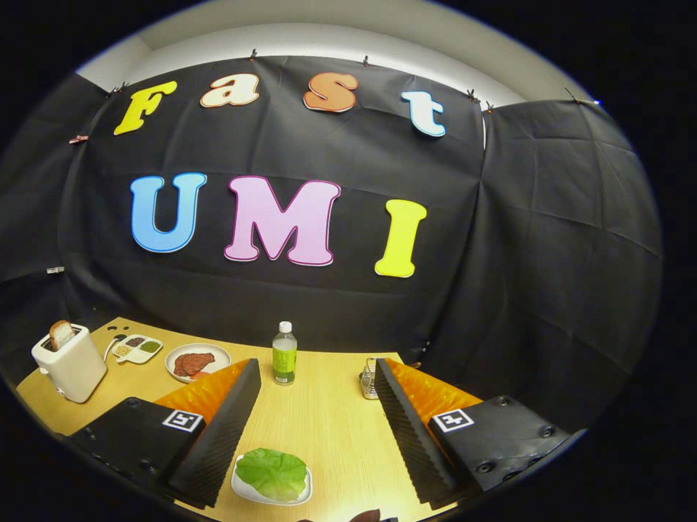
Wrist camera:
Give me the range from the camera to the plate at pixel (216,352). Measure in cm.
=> Roughly 61.2 cm.
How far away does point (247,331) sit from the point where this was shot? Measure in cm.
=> It's roughly 77.8 cm from the lens.
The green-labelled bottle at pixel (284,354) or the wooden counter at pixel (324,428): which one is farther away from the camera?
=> The green-labelled bottle lies farther out.
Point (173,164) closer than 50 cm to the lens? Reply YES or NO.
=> NO
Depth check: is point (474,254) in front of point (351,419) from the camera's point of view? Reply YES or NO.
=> NO
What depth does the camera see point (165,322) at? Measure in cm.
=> 70.1 cm, roughly.
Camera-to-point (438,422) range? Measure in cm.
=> 6.3 cm or so.
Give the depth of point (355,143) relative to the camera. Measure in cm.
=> I'd estimate 74.0 cm.
